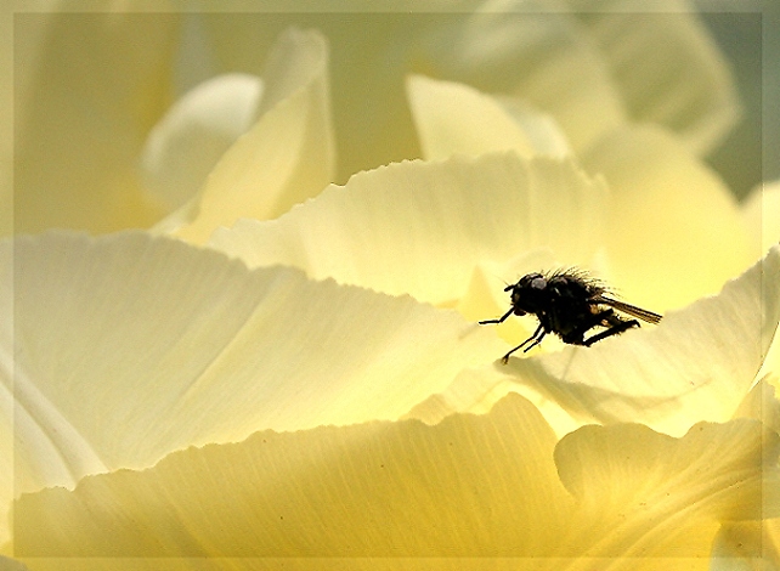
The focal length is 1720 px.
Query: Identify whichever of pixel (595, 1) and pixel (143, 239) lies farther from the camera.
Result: pixel (595, 1)
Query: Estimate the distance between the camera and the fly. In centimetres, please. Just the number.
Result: 10.5
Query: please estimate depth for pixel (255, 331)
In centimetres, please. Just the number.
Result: 9.2
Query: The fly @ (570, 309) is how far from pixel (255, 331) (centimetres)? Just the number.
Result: 2.3
